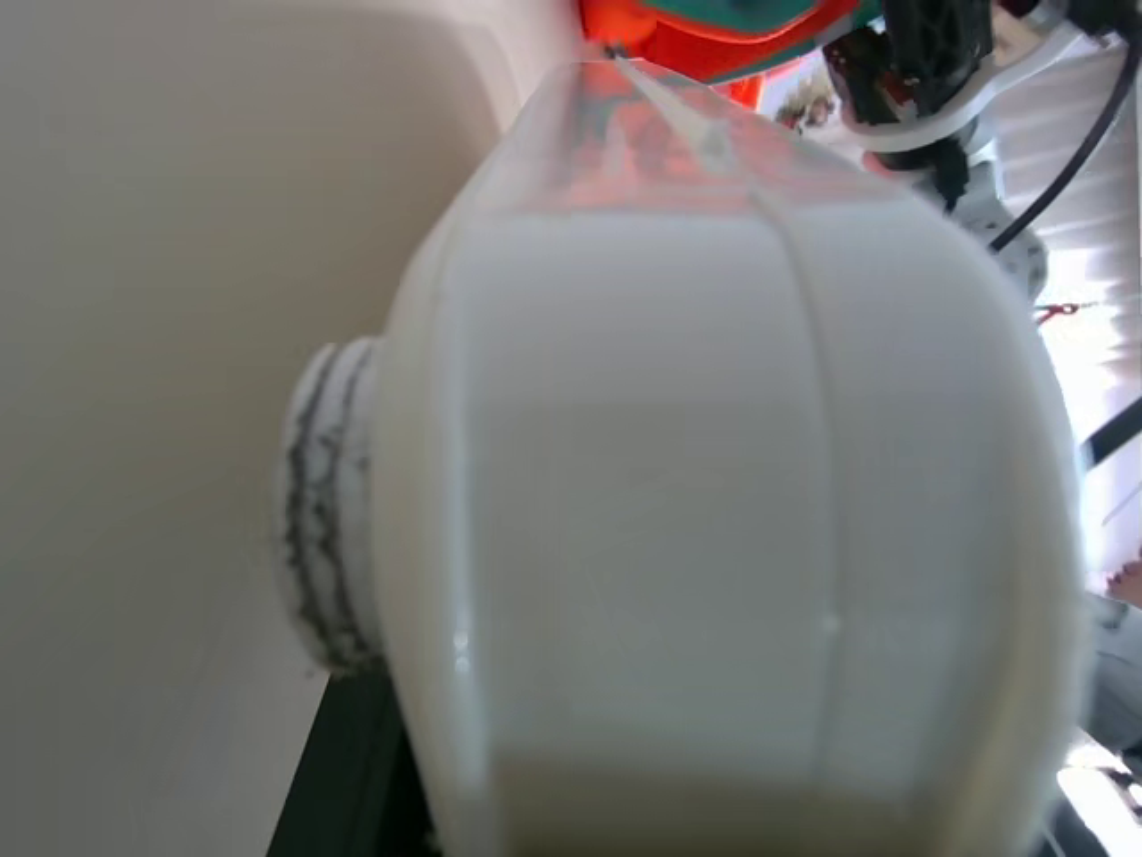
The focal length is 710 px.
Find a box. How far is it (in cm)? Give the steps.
Location: (714, 538)
Endpoints: (373, 458), (1076, 458)
Size in pixels = 1076 − 373 = 703 px
Real size ≈ 6.3 cm
Distance = focal length × real size ÷ size in pixels = 710 × 6.3 ÷ 703 = 6.4 cm
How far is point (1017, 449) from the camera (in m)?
0.061
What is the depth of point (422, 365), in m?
0.063
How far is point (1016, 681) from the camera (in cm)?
6.1
